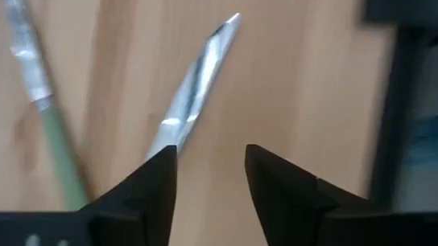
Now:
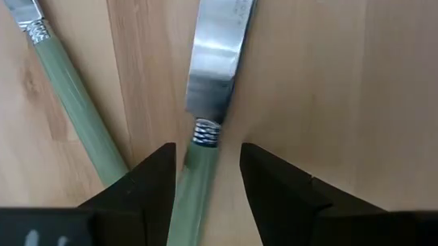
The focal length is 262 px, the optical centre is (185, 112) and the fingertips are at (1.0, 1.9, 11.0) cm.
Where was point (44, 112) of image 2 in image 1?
[23, 152]
